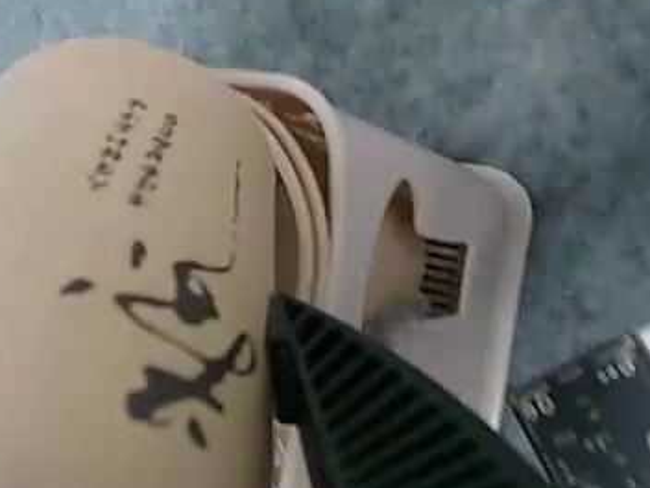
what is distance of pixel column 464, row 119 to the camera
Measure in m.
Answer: 0.329m
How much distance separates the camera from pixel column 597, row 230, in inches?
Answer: 12.2in
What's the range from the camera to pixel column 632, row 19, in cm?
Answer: 30.1cm
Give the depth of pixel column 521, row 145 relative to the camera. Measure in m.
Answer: 0.319m
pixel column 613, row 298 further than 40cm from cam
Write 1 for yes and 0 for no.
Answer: 0
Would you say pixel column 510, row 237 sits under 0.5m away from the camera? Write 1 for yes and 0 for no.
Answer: 1
